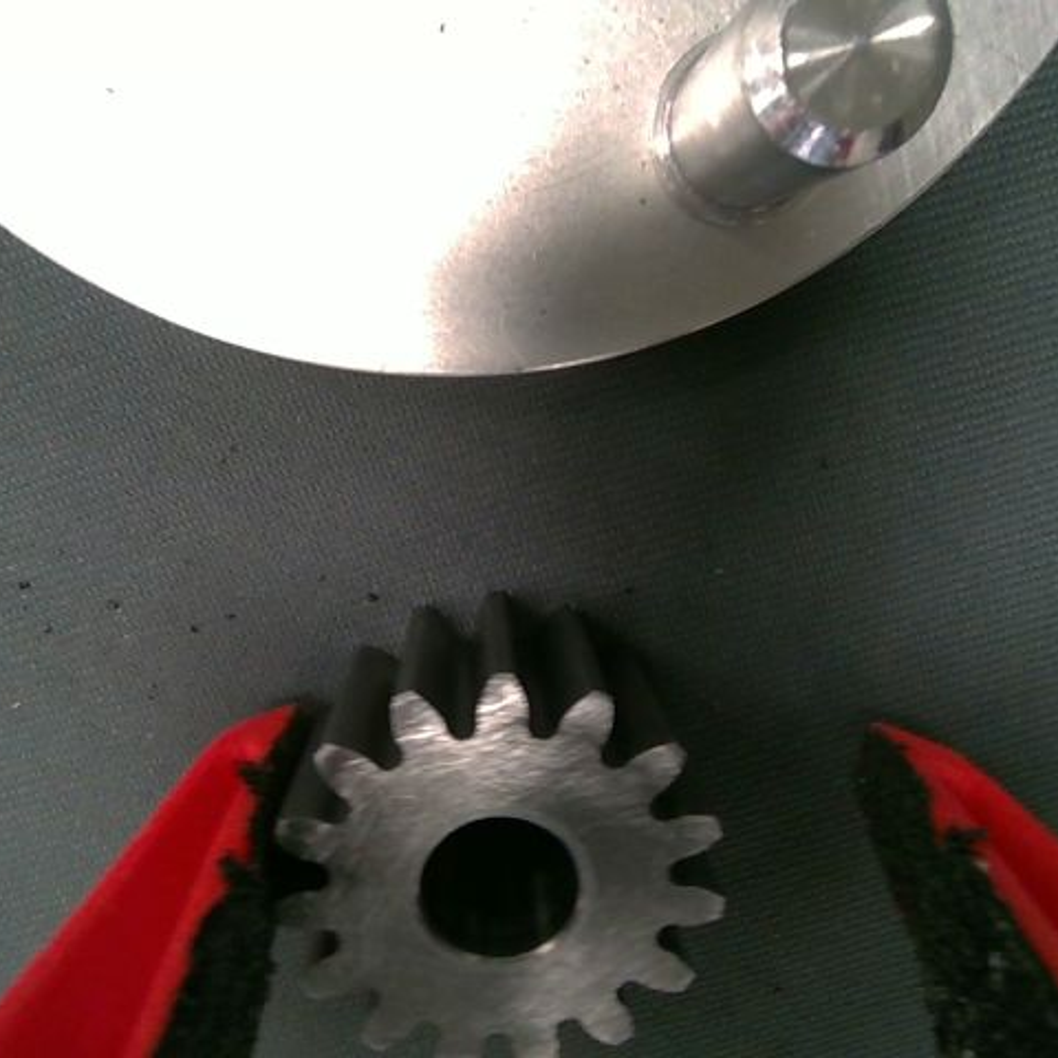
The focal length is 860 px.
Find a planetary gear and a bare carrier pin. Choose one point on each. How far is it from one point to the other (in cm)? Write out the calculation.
Planetary gear: pixel (494, 869), depth ≈ 8.6 cm
Bare carrier pin: pixel (807, 95), depth ≈ 5.7 cm
Difference across the image ≈ 6.6 cm
Depth difference = 8.6 - 5.7 = 2.9 cm
Total distance = √(difference across the image² + depth difference²) = √(6.6² + 2.9²) = 7.2 cm
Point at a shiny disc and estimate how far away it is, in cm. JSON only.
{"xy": [338, 179], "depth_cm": 8.0}
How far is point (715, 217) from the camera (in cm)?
8.2
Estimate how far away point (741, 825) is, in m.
0.105
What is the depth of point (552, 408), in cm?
9.2
